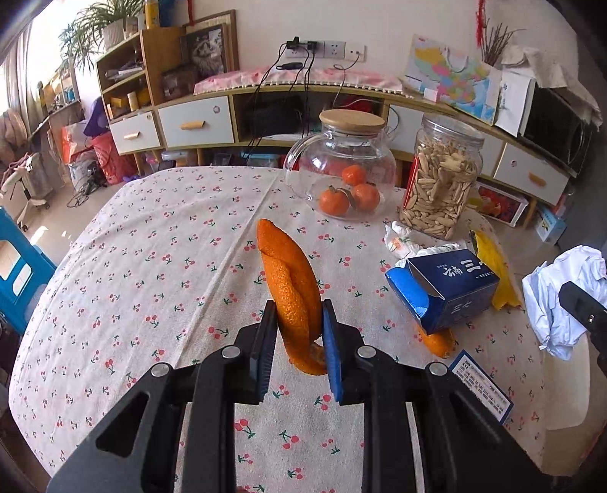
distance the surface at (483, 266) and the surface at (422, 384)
Roughly 20.7cm

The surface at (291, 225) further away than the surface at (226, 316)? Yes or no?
Yes

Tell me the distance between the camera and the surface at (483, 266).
Roughly 19.8cm

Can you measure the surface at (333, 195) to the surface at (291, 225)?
Roughly 6.8cm

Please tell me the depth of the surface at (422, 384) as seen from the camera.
Roughly 6.2cm

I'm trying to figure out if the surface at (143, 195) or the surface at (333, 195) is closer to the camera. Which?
The surface at (333, 195)

